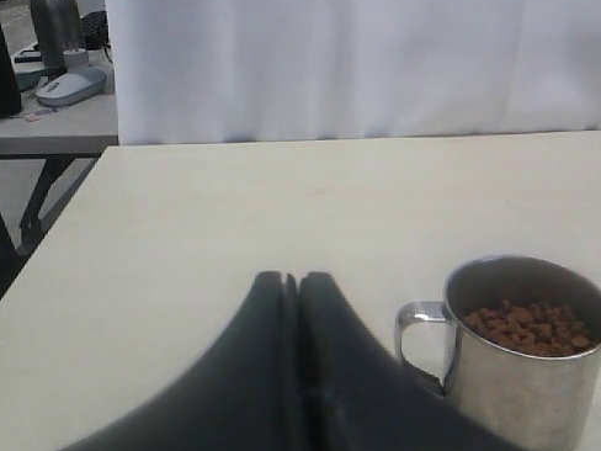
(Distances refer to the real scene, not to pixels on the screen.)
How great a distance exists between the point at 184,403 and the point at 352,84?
0.599m

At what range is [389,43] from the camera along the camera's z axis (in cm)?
61.7

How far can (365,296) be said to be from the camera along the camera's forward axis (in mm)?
443

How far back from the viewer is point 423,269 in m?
0.468

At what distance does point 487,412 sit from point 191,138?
46.3cm

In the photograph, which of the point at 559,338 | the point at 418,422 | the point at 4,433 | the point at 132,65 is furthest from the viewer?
the point at 132,65

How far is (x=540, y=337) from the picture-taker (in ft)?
1.053

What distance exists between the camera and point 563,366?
0.284 meters

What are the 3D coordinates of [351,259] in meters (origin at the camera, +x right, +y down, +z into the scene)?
(0.040, 0.027, 0.482)

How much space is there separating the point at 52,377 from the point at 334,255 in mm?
218

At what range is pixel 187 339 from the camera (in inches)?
16.22

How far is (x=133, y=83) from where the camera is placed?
637mm

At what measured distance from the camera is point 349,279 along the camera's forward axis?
1.512ft

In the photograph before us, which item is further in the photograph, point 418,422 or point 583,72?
point 583,72

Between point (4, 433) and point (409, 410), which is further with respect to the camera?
point (4, 433)

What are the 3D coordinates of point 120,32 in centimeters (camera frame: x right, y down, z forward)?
(-18.3, -19.5, 60.6)

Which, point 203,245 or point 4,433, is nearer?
point 4,433

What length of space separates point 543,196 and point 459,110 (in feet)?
0.495

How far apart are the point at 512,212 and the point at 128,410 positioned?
1.160 ft

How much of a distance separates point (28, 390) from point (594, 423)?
0.328 m

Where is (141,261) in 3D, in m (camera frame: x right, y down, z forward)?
(-0.128, 0.029, 0.492)

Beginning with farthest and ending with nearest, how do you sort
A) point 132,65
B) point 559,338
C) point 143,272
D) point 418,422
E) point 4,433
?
point 132,65
point 143,272
point 4,433
point 559,338
point 418,422

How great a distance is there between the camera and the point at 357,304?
0.436 metres
